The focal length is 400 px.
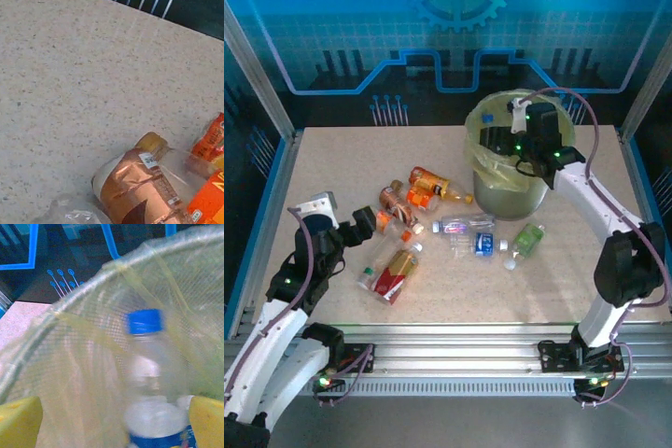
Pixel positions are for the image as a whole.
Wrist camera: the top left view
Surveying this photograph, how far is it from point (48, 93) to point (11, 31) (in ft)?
0.33

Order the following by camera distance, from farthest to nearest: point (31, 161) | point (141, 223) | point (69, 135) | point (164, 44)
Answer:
point (164, 44) > point (69, 135) > point (31, 161) > point (141, 223)

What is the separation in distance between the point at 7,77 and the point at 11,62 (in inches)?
0.93

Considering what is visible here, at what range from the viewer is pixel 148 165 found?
1.052 feet

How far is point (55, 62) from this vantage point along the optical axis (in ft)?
1.54

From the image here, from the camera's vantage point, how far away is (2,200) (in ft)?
1.10

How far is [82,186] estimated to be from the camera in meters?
0.37

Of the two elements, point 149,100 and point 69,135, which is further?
point 149,100

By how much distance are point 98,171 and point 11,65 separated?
0.594 feet

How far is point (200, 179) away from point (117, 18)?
0.29 metres

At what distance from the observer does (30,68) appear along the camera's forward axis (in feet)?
1.48

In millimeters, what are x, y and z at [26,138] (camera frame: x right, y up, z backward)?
(-81, -26, -385)

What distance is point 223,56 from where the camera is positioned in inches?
23.17

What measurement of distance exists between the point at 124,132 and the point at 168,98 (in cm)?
9.0

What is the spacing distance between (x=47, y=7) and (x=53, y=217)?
0.33 metres

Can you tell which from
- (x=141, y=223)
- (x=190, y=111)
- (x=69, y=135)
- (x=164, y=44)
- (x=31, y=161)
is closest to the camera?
(x=141, y=223)

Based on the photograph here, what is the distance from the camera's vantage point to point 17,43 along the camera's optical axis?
18.53 inches

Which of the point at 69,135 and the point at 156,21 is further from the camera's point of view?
the point at 156,21

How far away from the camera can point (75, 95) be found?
1.456ft

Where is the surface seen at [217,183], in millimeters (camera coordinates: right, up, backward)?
(91, -61, -340)

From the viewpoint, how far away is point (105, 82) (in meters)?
0.47

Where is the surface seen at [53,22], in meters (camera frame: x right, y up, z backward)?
(-0.072, 0.110, -0.517)
